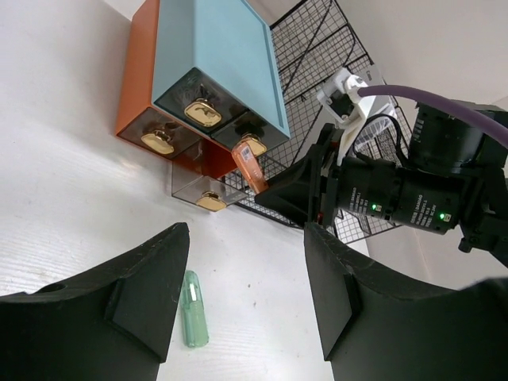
The longest measurement of the small translucent green plastic tube @ (196, 337) is around 8 cm.
